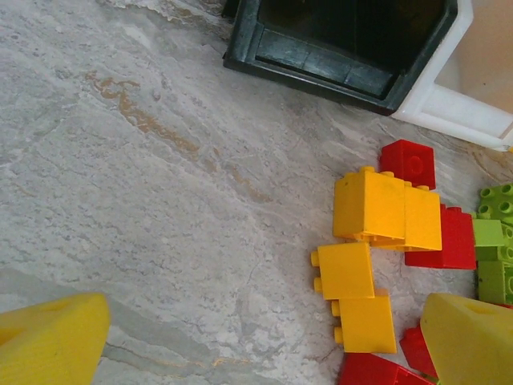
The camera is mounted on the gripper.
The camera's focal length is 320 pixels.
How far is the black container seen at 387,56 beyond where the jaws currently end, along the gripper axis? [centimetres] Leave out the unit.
16

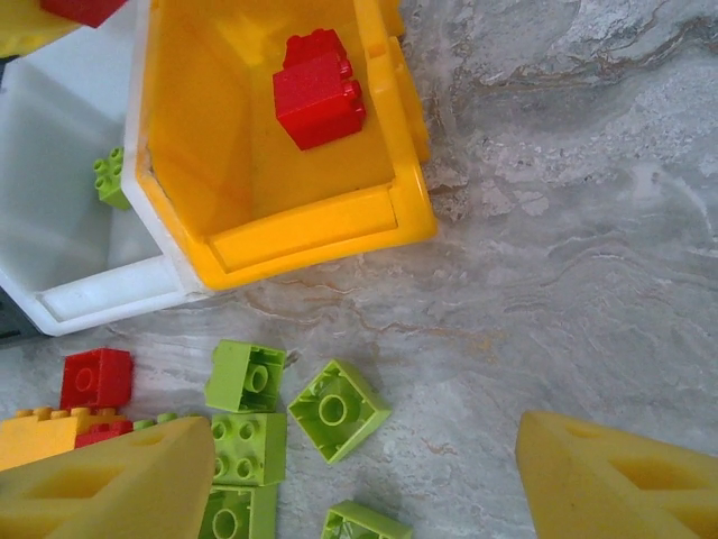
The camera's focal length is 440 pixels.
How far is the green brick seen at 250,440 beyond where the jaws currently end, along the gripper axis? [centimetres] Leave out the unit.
8

